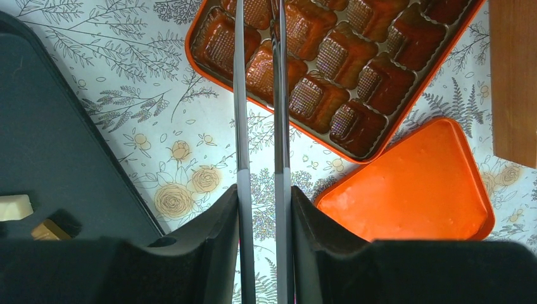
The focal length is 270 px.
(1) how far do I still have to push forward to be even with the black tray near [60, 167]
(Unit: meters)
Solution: Approximately 0.073 m.
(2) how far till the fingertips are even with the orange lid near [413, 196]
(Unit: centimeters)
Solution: About 8.7 cm, forward only.
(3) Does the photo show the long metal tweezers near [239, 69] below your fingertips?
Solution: No.
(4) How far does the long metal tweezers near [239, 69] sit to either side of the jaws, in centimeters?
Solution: For the long metal tweezers near [239, 69]: 1.3 cm to the left.
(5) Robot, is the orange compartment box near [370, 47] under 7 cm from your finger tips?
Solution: No.
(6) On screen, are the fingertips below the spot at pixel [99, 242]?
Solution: No.
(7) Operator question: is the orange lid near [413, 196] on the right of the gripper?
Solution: Yes.
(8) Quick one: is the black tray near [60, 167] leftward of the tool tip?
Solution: Yes.
